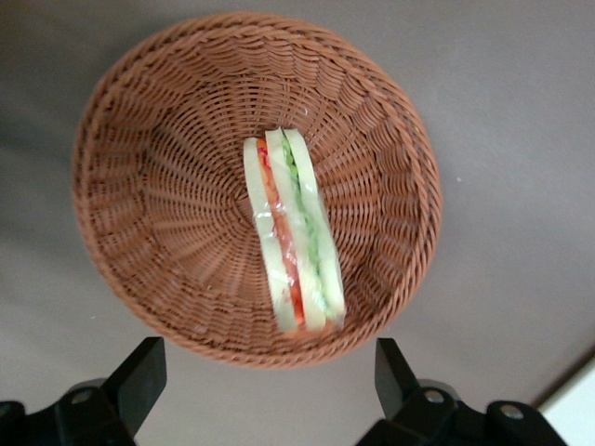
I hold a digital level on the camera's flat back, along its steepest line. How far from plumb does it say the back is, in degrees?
68
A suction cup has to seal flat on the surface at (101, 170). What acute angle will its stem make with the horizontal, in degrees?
32
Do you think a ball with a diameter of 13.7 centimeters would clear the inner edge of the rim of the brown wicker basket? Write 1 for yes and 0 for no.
1
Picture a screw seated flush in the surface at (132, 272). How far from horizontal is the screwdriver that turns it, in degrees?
29
